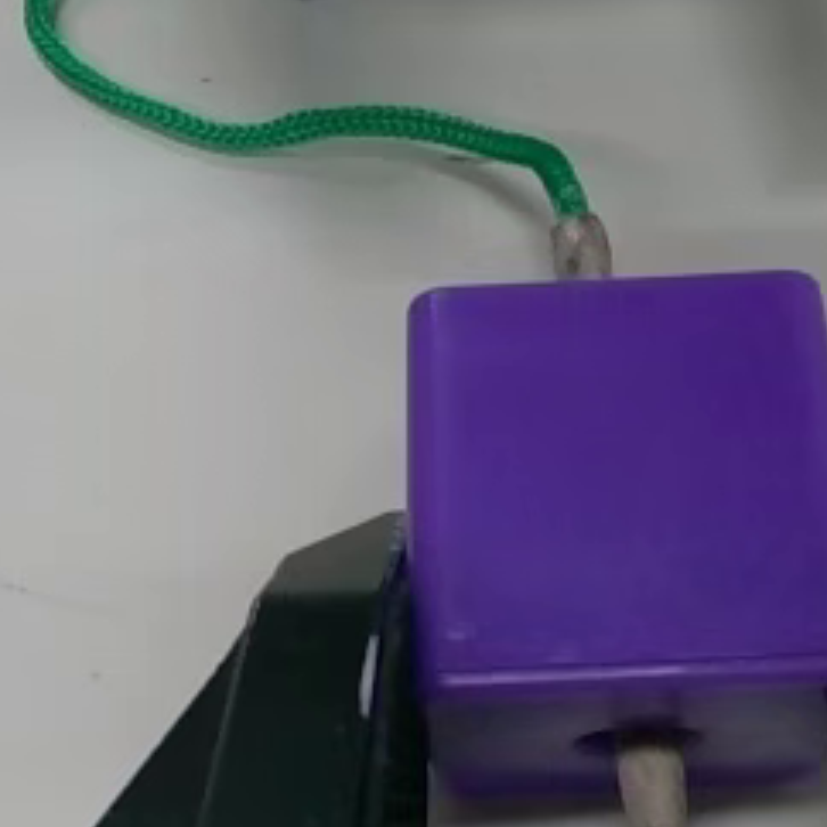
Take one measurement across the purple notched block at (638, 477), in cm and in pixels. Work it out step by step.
Real size ≈ 3.0 cm
Opposite edges: (628, 278), (651, 722)
Size in pixels = sqrt((651 - 628)^2 + (722 - 278)^2) = 445 px
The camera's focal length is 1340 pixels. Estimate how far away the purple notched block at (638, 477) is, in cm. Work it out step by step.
Depth = focal length * real size / size in pixels = 1340 * 3.0 / 445 = 9.0 cm
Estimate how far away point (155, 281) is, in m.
0.129
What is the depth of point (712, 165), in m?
0.134
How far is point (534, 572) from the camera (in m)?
0.082
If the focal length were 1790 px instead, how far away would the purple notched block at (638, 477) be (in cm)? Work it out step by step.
Depth = focal length * real size / size in pixels = 1790 * 3.0 / 445 = 12.1 cm
